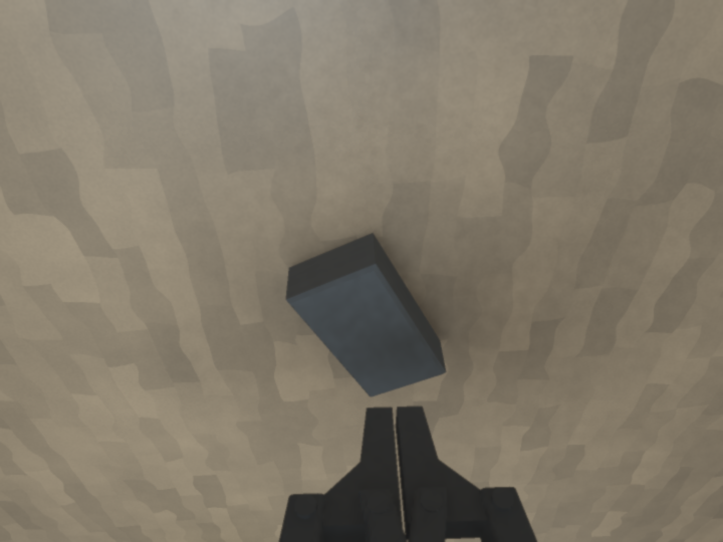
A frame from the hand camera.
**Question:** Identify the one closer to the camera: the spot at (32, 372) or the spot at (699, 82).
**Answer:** The spot at (699, 82)

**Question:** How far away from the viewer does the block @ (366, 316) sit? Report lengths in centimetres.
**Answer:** Approximately 16.1 cm

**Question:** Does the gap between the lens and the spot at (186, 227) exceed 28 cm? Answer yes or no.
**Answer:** No

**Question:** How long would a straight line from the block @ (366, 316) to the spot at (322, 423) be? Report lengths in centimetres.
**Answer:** Approximately 9.0 cm

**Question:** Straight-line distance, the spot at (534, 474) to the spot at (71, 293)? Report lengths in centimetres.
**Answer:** Approximately 23.2 cm

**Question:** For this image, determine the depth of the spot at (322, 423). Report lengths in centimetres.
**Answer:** Approximately 23.1 cm

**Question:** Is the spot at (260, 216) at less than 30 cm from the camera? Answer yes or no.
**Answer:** Yes

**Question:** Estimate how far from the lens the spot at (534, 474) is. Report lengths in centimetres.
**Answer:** Approximately 27.0 cm

